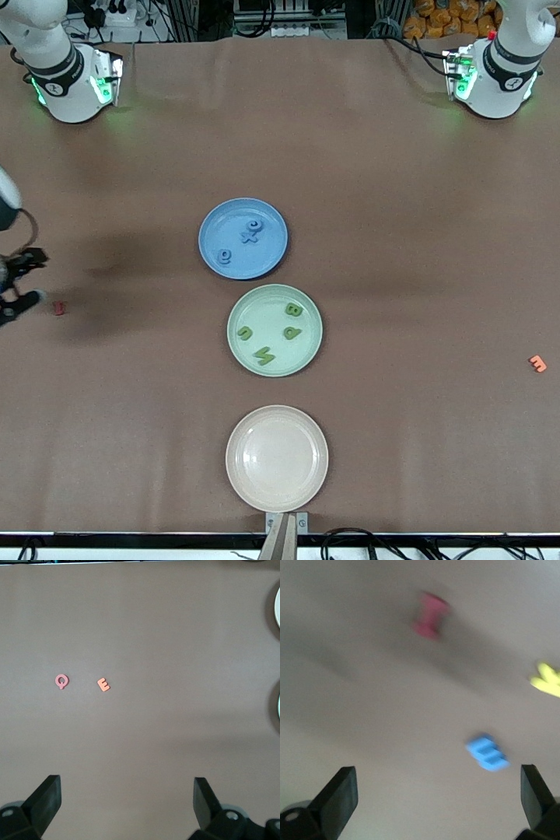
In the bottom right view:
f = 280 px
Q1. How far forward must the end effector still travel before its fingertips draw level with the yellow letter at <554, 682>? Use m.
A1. 0.068 m

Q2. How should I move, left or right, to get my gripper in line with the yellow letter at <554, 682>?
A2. Right

